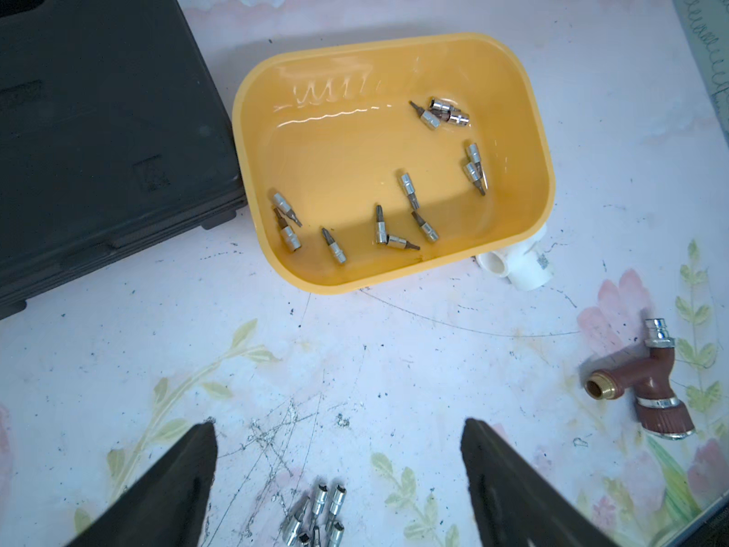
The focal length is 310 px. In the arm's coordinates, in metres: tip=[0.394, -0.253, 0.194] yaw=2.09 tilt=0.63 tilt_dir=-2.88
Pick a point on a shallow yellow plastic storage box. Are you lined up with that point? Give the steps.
Shallow yellow plastic storage box: at (331, 131)
Where the gripper would land if lowered straight down: (303, 357)
Offset right in the picture ≈ 0.024 m
Offset up in the picture ≈ 0.190 m
Picture right, in the arm's axes = (cos(yaw), sin(yaw)) = (cos(2.09), sin(2.09)) = (-0.496, 0.868)
Picture up, in the arm's axes = (-sin(yaw), cos(yaw)) = (-0.868, -0.496)
Move = offset right * picture right + offset up * picture up = 0.024 * (-0.496, 0.868) + 0.190 * (-0.868, -0.496) = (-0.177, -0.073) m
New position = tip + move = (0.394, -0.253) + (-0.177, -0.073) = (0.217, -0.326) m
Length of the move = sqrt((-0.177)^2 + (-0.073)^2) = 0.191 m
Lined up (within 0.02 m)? 0.191 >= 0.02, so no
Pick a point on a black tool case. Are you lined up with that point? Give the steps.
Black tool case: at (72, 158)
Where the gripper would land if lowered straight down: (303, 357)
Offset right in the picture ≈ -0.146 m
Offset up in the picture ≈ 0.124 m
Picture right, in the arm's axes = (cos(yaw), sin(yaw)) = (cos(2.09), sin(2.09)) = (-0.496, 0.868)
Picture up, in the arm's axes = (-sin(yaw), cos(yaw)) = (-0.868, -0.496)
Move = offset right * picture right + offset up * picture up = -0.146 * (-0.496, 0.868) + 0.124 * (-0.868, -0.496) = (-0.035, -0.188) m
New position = tip + move = (0.394, -0.253) + (-0.035, -0.188) = (0.359, -0.441) m
Length of the move = sqrt((-0.035)^2 + (-0.188)^2) = 0.191 m
Lined up (within 0.02 m)? 0.191 >= 0.02, so no
